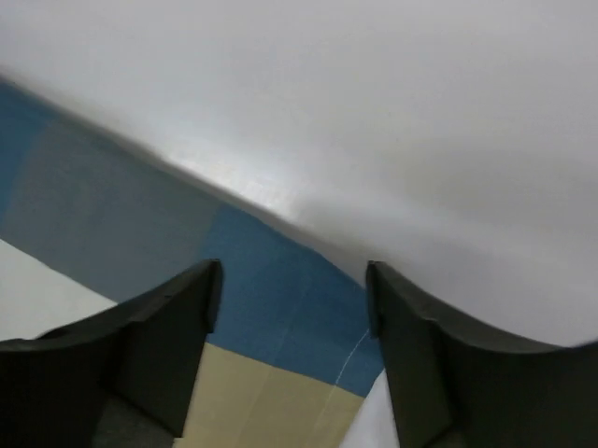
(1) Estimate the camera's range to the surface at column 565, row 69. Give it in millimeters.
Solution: 240 millimeters
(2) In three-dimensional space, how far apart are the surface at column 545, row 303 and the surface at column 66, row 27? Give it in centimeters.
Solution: 39.9 centimeters
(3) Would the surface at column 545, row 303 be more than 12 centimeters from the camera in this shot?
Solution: Yes
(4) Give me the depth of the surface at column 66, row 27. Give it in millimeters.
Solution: 267 millimeters
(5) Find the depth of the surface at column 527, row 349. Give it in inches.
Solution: 2.4 inches
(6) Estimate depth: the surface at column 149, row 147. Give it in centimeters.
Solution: 26.9 centimeters
